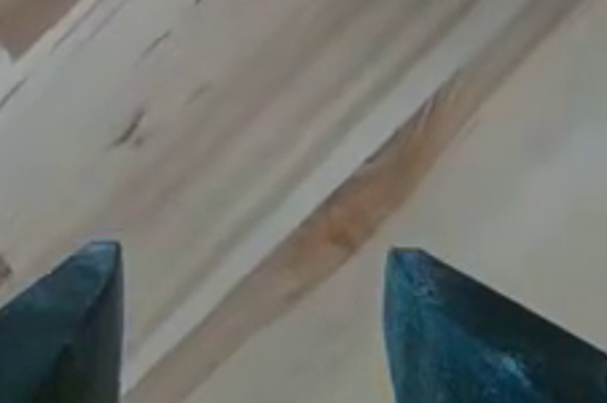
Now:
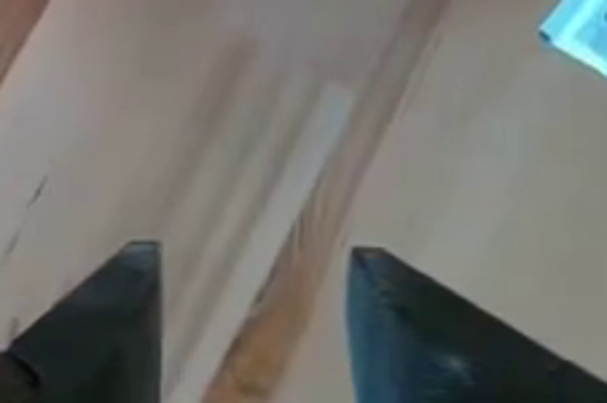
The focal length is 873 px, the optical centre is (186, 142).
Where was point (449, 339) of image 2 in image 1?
on the gripper
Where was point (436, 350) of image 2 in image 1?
on the gripper
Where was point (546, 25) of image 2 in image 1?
out of view
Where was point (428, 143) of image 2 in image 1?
[581, 66]
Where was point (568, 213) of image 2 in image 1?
out of view
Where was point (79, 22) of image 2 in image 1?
out of view
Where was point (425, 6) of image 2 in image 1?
out of view
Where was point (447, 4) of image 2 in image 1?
out of view
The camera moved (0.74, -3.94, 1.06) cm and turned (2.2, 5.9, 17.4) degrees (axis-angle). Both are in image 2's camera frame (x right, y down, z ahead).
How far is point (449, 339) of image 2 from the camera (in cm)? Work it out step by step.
In image 1: it moves with the camera, so can't triangulate
Depth by eye ≈ 8.0 cm
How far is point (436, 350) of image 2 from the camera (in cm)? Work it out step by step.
In image 1: it moves with the camera, so can't triangulate
Depth by eye ≈ 7.8 cm
